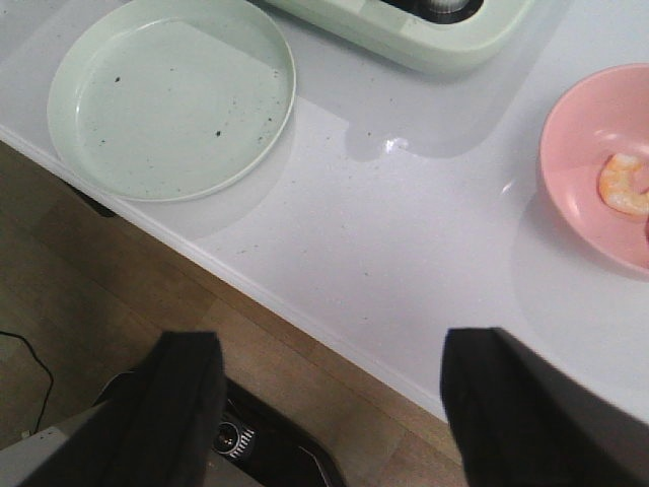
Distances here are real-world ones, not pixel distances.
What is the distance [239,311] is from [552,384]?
1075 mm

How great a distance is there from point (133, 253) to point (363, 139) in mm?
989

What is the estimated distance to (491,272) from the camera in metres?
0.325

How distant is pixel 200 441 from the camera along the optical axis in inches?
3.56

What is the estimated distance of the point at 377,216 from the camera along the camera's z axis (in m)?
0.344

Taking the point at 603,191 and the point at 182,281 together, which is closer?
the point at 603,191

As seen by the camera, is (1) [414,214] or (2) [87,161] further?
(2) [87,161]

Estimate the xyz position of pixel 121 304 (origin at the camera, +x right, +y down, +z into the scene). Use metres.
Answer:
(-0.469, 0.171, 1.175)

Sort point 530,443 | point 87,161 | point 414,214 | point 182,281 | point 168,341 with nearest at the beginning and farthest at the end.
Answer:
1. point 530,443
2. point 168,341
3. point 414,214
4. point 87,161
5. point 182,281

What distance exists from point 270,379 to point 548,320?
2.740 feet

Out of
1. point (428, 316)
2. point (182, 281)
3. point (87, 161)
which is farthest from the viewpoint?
point (182, 281)

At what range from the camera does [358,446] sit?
1002 millimetres

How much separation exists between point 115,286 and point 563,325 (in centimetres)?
109.2

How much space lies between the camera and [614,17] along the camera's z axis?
385 mm

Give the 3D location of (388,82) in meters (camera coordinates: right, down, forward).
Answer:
(0.051, -0.113, 0.380)

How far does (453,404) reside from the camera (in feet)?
0.341

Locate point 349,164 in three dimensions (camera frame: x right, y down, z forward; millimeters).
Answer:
(20, -48, 359)

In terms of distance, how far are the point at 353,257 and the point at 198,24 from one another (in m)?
0.233

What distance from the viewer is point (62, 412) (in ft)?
3.613

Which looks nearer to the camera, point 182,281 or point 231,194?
point 231,194

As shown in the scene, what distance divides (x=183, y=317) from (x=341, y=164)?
0.887 meters

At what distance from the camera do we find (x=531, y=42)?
0.383 m

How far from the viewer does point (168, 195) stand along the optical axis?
35.5cm
